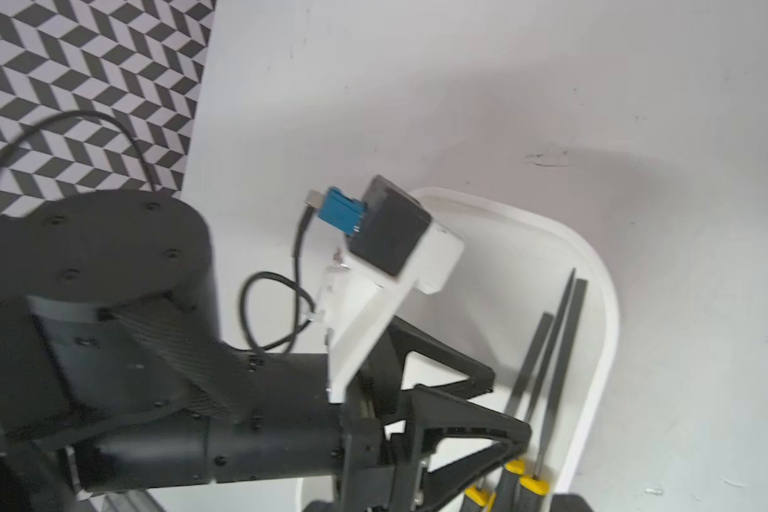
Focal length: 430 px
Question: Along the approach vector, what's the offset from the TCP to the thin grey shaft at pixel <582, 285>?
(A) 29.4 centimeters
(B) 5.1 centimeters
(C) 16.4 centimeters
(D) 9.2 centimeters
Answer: (C)

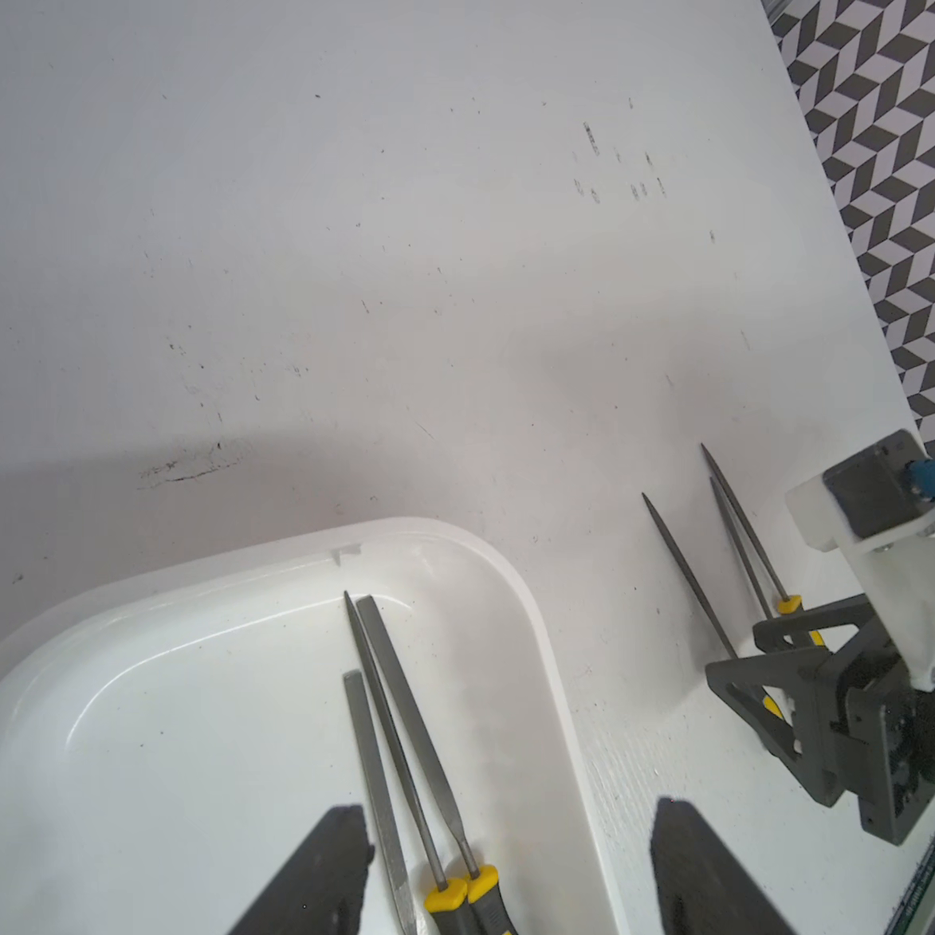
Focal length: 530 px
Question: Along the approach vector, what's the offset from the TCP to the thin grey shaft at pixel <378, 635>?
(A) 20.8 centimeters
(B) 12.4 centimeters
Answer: (B)

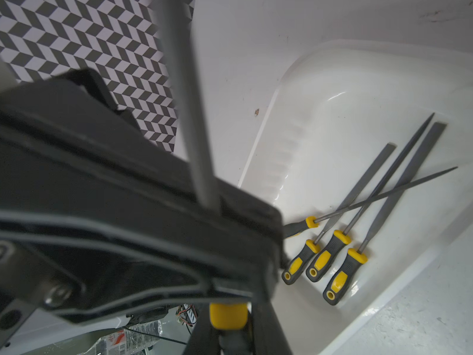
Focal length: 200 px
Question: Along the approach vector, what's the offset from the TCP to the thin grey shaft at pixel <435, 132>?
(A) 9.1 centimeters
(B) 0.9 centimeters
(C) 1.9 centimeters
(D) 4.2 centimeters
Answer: (A)

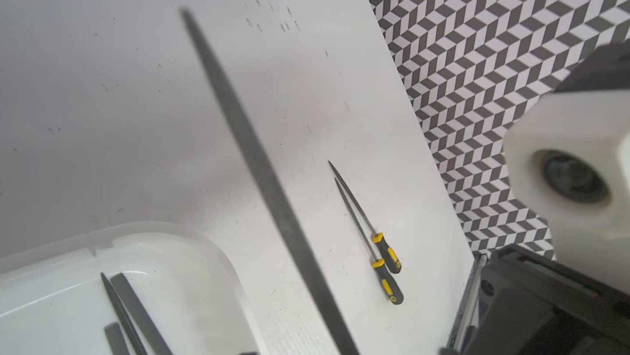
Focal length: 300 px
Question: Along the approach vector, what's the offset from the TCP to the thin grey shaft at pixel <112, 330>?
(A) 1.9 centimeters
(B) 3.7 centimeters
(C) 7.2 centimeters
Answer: (C)

